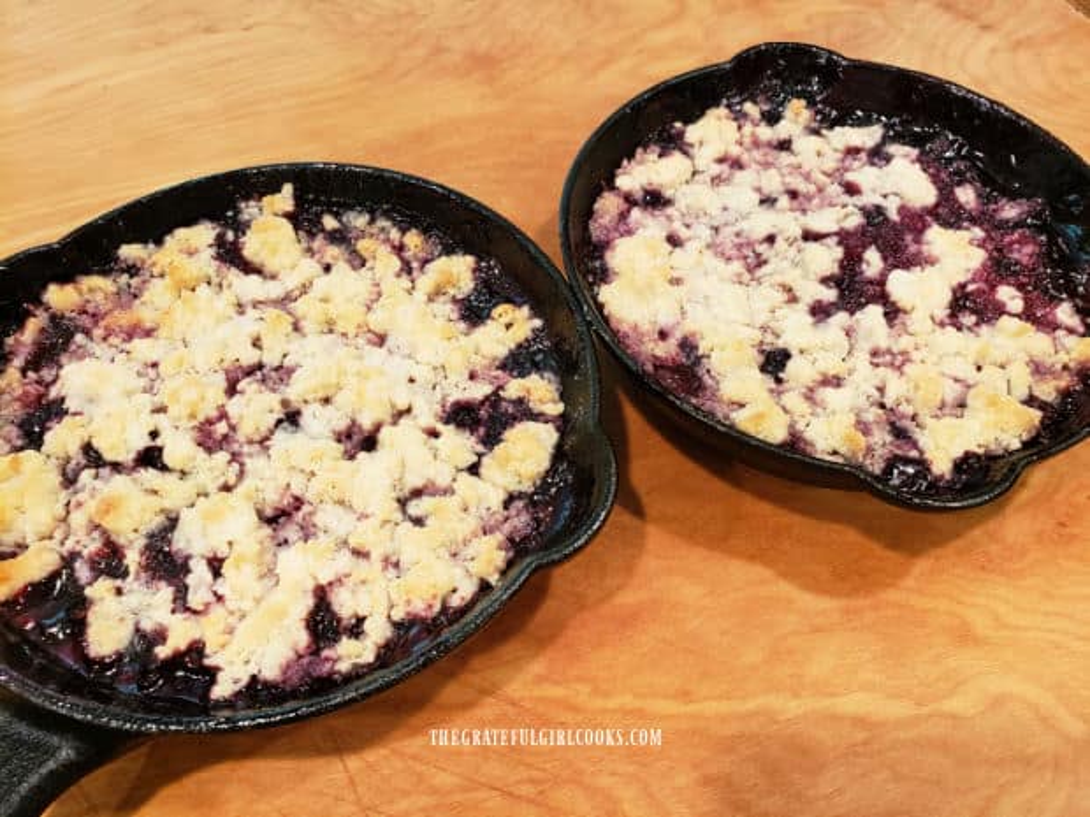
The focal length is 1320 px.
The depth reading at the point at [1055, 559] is 13.5 inches.
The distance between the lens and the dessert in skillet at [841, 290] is 14.1 inches.
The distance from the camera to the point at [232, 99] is 17.3 inches.
